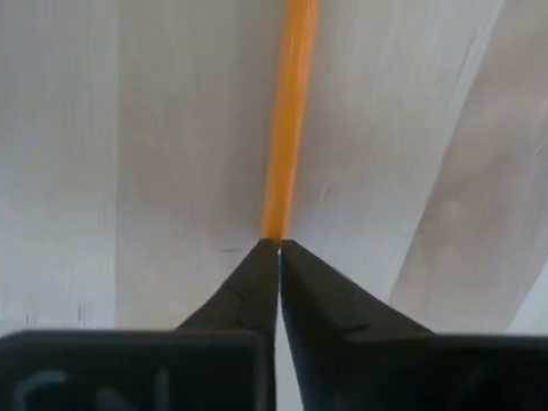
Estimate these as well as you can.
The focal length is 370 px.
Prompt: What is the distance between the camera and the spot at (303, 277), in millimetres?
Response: around 82 mm

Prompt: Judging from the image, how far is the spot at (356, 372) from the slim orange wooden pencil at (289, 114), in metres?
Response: around 0.07 m

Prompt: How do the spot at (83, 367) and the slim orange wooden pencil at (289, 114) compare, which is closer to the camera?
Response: the spot at (83, 367)

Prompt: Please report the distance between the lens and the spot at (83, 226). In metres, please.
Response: around 0.11 m

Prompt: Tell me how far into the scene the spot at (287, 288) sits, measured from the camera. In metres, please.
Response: around 0.09 m

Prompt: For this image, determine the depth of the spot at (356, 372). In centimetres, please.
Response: around 5 cm

